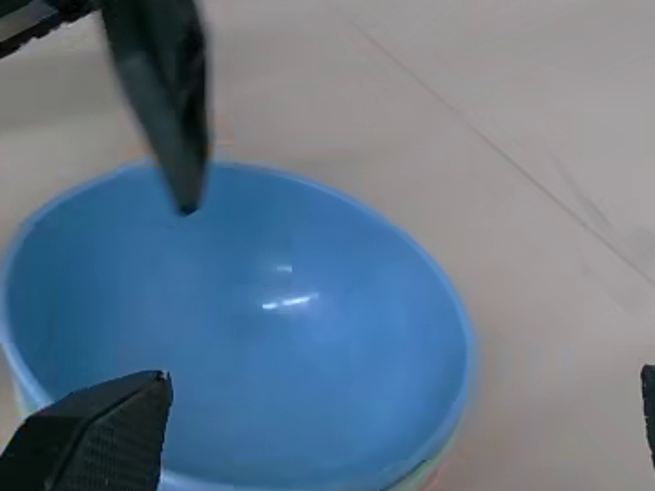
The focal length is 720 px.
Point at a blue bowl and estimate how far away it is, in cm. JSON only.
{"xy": [311, 340], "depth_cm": 26.2}
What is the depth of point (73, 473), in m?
0.069
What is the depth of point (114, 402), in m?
0.084
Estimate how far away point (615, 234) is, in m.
0.362
